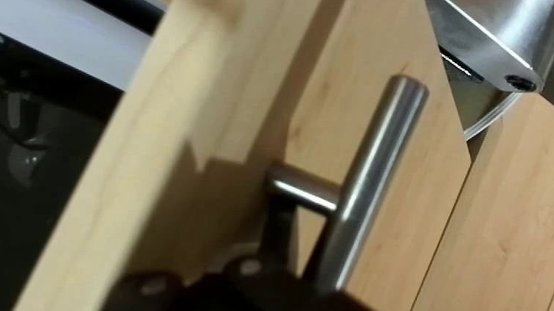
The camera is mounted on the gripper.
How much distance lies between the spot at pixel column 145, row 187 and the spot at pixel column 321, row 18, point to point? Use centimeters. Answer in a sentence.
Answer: It's about 6.8 centimeters.
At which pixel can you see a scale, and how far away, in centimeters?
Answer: I can't spot any scale.
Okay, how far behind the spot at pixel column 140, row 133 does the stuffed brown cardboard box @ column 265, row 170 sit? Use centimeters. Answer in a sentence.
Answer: This image doesn't seem to have a stuffed brown cardboard box in it.
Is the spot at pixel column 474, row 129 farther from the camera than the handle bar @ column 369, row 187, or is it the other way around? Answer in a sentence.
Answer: The more distant is the spot at pixel column 474, row 129.
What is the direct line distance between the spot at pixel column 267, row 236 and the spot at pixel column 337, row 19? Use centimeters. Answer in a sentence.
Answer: I get 6.6 centimeters.
